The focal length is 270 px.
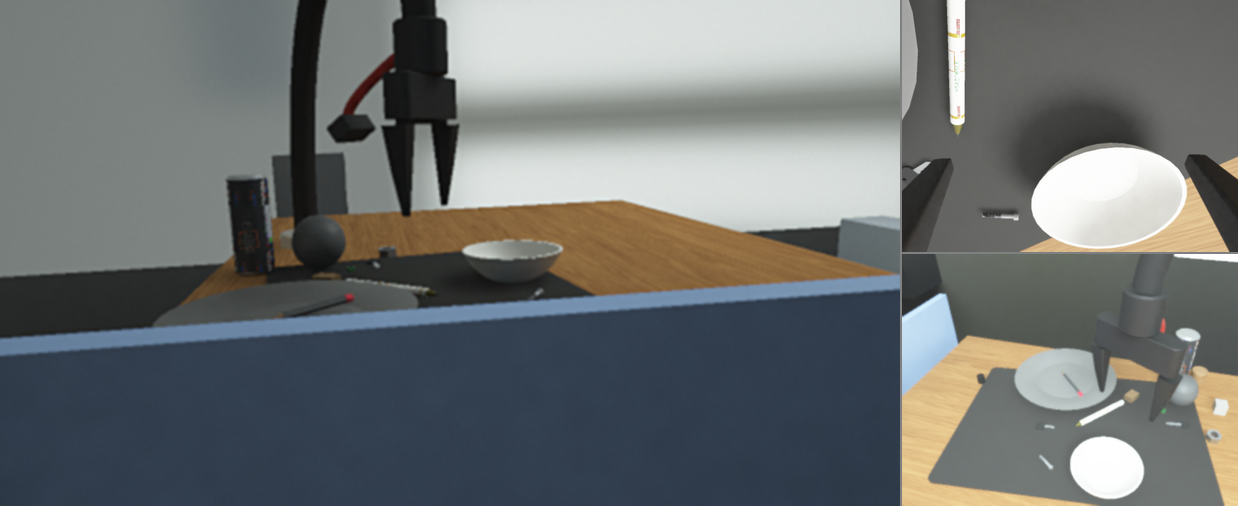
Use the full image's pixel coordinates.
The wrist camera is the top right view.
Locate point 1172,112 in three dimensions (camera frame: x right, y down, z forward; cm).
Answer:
(7.9, -1.1, 21.7)

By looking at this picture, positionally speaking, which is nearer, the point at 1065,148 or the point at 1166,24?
the point at 1166,24

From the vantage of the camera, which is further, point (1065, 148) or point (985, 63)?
point (1065, 148)

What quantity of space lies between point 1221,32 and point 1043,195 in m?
0.176

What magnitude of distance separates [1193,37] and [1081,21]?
0.075m

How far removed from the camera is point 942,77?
185 mm

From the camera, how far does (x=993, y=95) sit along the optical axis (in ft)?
0.645

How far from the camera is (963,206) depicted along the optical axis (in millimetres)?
265

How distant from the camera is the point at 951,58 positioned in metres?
0.168

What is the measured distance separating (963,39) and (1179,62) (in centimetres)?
14.5

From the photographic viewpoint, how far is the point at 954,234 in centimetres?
29.2

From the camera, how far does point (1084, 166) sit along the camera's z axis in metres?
0.239

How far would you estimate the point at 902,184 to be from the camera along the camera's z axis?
242 mm

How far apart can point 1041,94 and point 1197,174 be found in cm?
11.8

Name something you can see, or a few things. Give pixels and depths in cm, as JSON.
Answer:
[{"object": "bowl", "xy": [1108, 196], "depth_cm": 26.4}, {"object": "pen", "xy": [956, 61], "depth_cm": 17.0}, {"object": "key", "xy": [910, 172], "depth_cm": 23.1}, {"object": "bolt", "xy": [1001, 215], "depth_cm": 26.9}]

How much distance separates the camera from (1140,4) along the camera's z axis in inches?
6.65

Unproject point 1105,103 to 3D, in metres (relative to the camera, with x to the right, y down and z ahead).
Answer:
(0.026, -0.017, 0.208)
